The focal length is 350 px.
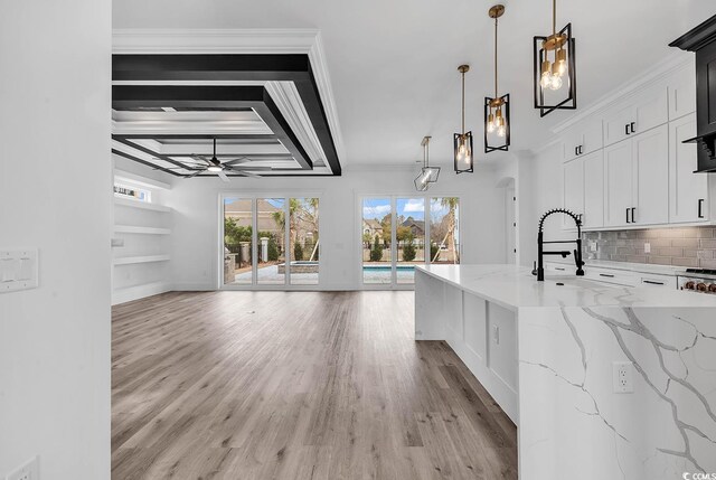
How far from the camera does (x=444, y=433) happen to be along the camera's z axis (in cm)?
202

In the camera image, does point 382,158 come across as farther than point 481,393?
Yes

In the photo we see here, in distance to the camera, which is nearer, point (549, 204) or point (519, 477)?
point (519, 477)

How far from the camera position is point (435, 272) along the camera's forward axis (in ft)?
9.99

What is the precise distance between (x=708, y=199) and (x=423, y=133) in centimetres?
352

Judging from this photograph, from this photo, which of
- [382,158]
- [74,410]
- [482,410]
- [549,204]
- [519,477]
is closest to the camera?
[74,410]

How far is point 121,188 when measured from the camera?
7.09m

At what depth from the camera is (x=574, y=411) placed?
141 centimetres

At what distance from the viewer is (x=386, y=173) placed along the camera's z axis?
8047 mm

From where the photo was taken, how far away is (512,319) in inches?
87.4

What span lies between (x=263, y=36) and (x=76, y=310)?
262 cm

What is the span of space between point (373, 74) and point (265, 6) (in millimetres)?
1313

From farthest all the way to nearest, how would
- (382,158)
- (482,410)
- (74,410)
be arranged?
(382,158)
(482,410)
(74,410)

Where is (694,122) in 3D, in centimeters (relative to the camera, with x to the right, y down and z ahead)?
(309, -108, 326)

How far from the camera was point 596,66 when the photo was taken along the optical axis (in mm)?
3578

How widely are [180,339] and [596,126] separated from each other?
5.76 m

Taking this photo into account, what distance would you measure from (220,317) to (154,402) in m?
2.80

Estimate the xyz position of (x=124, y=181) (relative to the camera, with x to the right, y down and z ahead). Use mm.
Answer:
(-4475, -1116, 6797)

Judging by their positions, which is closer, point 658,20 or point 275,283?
point 658,20

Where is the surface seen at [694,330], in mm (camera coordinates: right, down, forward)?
(1316, 355, 1387)

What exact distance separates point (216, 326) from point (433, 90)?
13.0 feet

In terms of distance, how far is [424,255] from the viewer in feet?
26.5

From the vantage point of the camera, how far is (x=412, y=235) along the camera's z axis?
811cm
